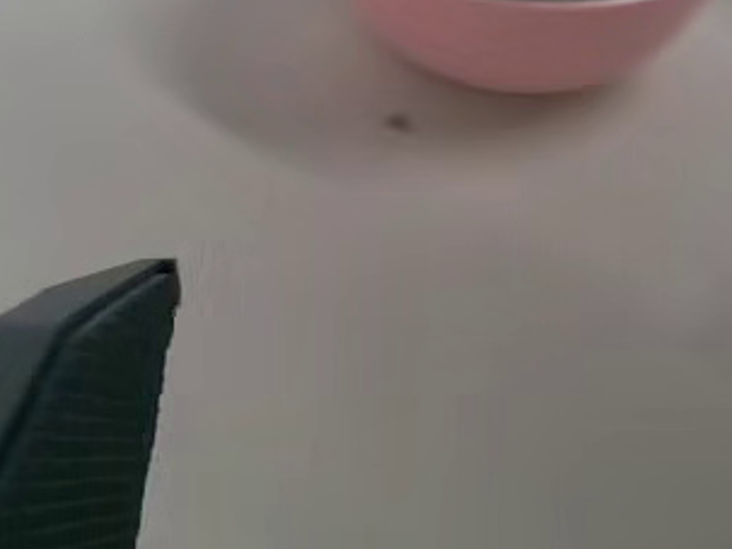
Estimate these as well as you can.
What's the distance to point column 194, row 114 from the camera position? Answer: 0.292 meters
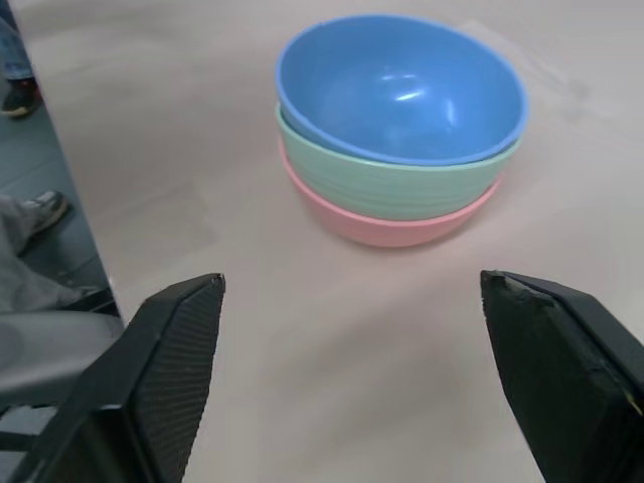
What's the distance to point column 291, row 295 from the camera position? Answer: 0.240 meters
